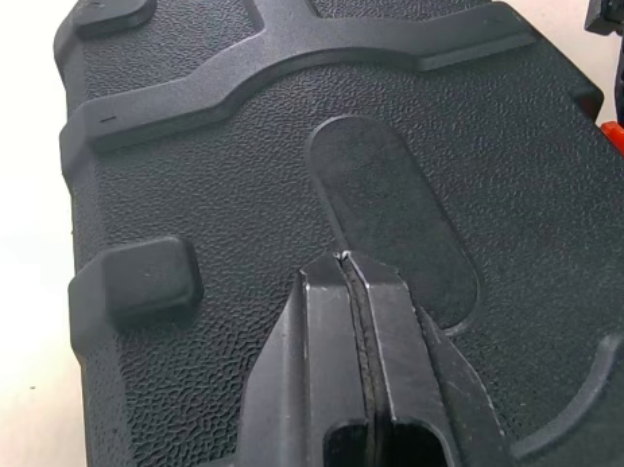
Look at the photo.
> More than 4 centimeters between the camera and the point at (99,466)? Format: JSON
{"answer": true}
